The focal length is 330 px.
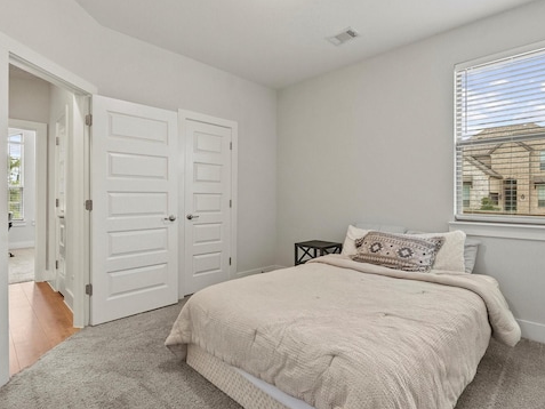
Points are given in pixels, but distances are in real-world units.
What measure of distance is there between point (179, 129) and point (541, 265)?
356 centimetres

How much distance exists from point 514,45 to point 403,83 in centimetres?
96

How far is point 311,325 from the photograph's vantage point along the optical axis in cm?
158

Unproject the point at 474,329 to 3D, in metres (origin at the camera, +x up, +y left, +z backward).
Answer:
(-0.69, -1.12, -1.74)

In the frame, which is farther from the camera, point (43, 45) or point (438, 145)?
point (438, 145)

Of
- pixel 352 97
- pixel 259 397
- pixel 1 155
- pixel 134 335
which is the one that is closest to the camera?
pixel 259 397

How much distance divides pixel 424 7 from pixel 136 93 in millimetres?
2747

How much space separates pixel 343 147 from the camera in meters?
3.79

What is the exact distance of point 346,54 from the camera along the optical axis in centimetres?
340

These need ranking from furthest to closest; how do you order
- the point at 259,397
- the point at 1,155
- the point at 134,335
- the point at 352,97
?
the point at 352,97, the point at 134,335, the point at 1,155, the point at 259,397

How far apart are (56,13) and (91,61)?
48 centimetres

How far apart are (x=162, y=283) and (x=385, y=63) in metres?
3.23

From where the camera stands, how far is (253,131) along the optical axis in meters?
4.43

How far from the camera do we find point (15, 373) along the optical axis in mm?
2272

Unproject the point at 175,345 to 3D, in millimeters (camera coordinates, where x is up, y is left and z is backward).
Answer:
(-921, 622, -2248)

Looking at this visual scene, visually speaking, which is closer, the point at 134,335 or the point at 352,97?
the point at 134,335

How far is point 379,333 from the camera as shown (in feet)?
4.75

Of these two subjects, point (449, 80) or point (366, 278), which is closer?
point (366, 278)

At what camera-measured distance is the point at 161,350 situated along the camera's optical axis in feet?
8.23

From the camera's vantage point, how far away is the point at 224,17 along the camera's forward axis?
2847 millimetres

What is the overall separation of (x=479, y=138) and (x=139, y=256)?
3291 mm

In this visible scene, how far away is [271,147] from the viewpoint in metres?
4.65

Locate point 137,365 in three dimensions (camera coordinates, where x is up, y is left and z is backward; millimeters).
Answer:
(-1061, 878, -2304)
